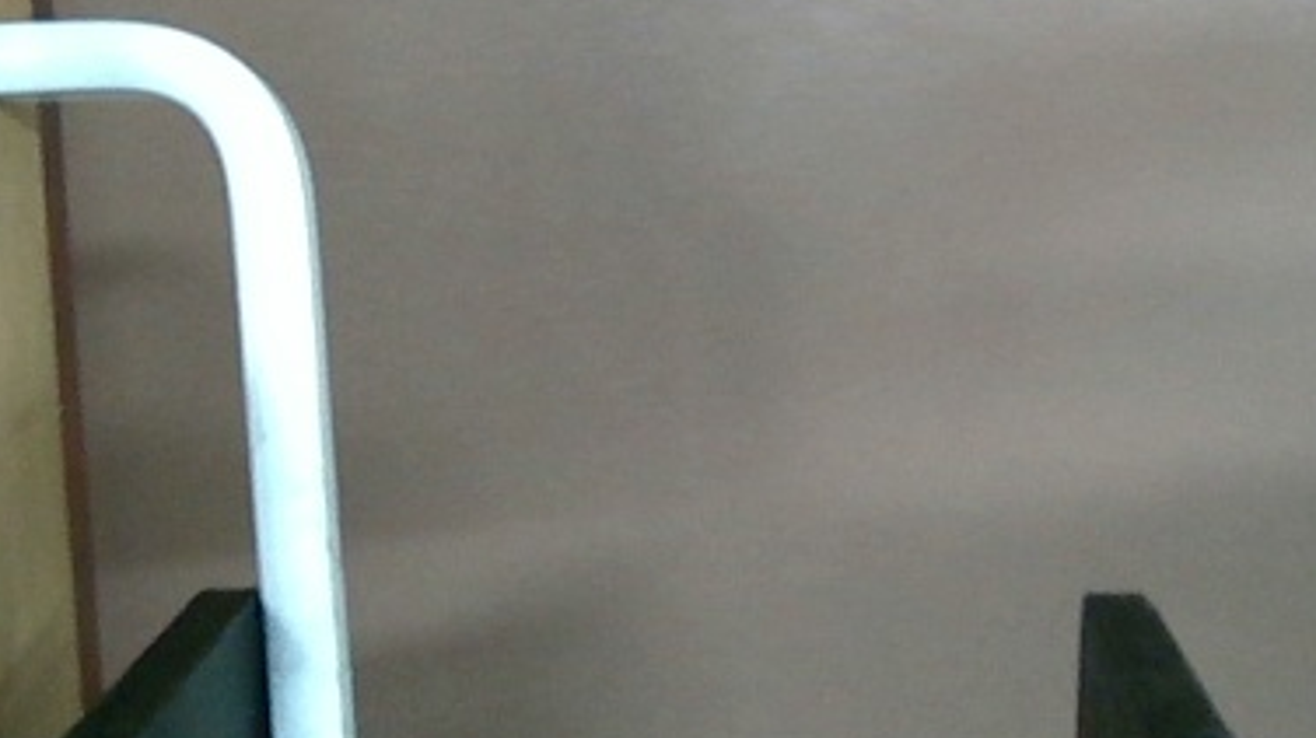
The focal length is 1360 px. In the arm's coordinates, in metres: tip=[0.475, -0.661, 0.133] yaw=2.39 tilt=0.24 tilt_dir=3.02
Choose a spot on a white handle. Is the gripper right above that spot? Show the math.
White handle: pixel (40, 57)
Going straight down, the gripper lands at: (602, 504)
Error right in the picture ~ -0.070 m
Error up in the picture ~ 0.076 m
Picture right, in the arm's axes = (cos(yaw), sin(yaw)) = (cos(2.39), sin(2.39)) = (-0.731, 0.683)
Picture up, in the arm's axes = (-sin(yaw), cos(yaw)) = (-0.683, -0.731)
Move = error right * picture right + error up * picture up = -0.070 * (-0.731, 0.683) + 0.076 * (-0.683, -0.731) = (-0.001, -0.103) m
Goal = tip + move = (0.475, -0.661) + (-0.001, -0.103) = (0.474, -0.764) m
Distance to move = sqrt((-0.001)**2 + (-0.103)**2) = 0.103 m
Lined up (within 0.02 m)? 0.103 >= 0.02, so no
